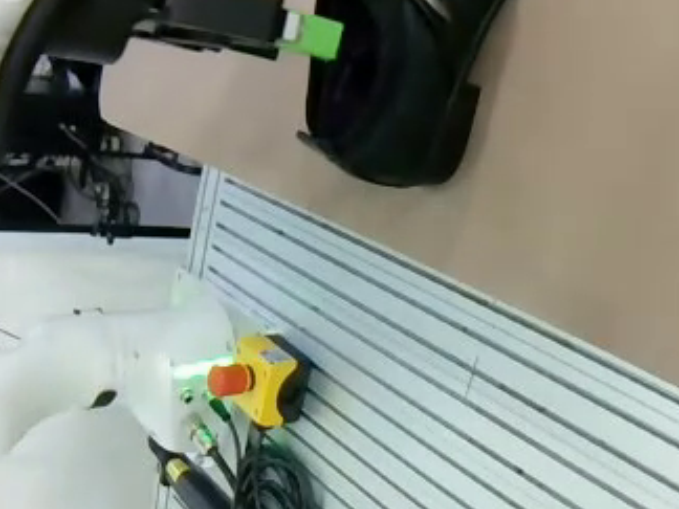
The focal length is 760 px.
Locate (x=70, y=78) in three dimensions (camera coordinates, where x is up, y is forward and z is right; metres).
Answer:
(0.741, 2.973, -1.114)

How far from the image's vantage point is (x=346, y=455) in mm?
789

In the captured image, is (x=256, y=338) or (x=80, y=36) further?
(x=256, y=338)

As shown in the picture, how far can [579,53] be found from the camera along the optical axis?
0.420 m

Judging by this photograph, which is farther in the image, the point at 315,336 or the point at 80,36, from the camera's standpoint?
the point at 315,336

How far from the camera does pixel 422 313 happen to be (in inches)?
27.85

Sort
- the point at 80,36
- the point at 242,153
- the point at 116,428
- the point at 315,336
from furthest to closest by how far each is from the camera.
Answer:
the point at 116,428 > the point at 315,336 > the point at 242,153 > the point at 80,36

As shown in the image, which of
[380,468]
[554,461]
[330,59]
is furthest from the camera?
[380,468]

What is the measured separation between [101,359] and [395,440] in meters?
0.356

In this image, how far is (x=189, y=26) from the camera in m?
0.385

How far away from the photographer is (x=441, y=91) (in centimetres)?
44.3

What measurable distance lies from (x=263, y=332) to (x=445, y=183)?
46.4 centimetres

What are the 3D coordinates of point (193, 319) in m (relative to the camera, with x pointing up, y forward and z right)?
(-0.078, 0.928, -0.181)

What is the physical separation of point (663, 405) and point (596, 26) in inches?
10.95

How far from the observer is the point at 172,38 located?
1.344ft

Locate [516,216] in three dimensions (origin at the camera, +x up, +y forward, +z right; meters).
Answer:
(0.024, 0.456, 0.107)

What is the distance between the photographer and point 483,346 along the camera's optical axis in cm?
64.9

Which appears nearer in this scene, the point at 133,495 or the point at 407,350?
the point at 407,350

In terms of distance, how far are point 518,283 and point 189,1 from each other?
0.252 meters

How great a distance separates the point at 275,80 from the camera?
2.153ft

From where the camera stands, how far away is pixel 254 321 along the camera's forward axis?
36.37 inches

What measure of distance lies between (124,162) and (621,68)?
2743 millimetres

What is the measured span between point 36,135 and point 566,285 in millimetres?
2789
